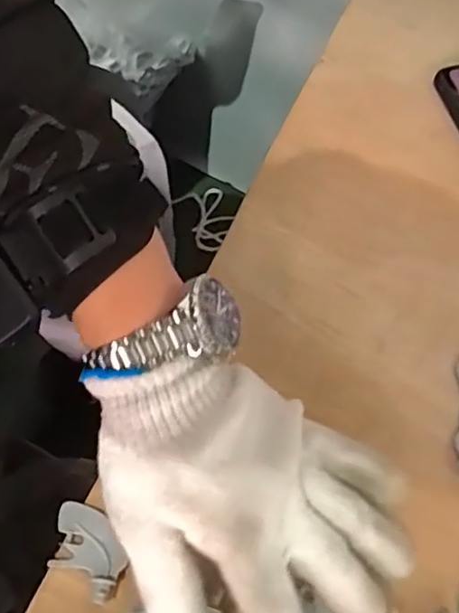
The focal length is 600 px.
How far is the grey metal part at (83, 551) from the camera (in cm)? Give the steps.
Edge pixels: (57, 519), (127, 568)
Actual size ≈ 4.3 cm
Size in the image = √((127 - 57)² + (568 - 519)²) = 85 px
Depth = focal length × actual size / size in the image = 600 × 4.3 / 85 = 30.4 cm
